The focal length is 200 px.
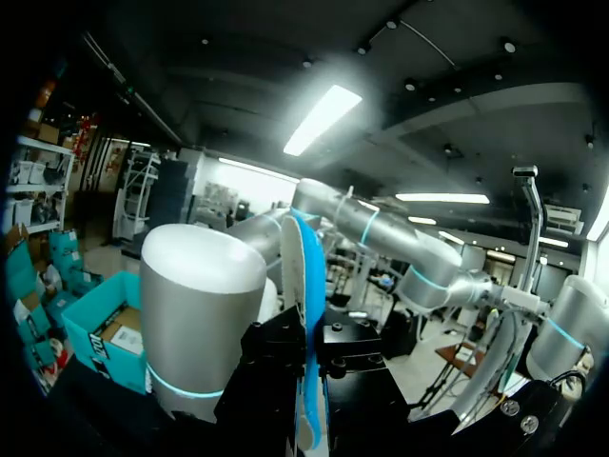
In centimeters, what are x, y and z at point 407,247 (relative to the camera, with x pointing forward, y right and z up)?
(45.1, 23.7, -3.1)

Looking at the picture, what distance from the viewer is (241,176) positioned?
470.6 cm

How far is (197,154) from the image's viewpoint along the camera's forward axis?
172.70 inches

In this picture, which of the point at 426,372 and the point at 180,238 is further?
the point at 426,372

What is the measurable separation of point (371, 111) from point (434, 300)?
8.920ft

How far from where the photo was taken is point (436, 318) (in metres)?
3.46

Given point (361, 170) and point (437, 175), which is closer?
point (437, 175)

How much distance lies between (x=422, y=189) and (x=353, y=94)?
3604 millimetres

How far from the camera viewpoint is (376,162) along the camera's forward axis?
3769 millimetres

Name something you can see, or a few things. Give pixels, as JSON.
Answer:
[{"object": "insole", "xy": [306, 314]}]

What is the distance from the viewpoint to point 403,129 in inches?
84.74

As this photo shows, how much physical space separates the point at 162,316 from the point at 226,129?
508.6cm

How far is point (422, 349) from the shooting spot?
2.15 meters

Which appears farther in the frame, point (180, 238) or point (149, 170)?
point (149, 170)

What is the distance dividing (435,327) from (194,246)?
416.0cm

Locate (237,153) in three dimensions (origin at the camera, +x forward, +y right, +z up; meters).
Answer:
(4.510, -1.823, 2.010)

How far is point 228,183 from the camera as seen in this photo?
182.24 inches

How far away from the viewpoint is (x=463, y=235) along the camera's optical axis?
15.443ft
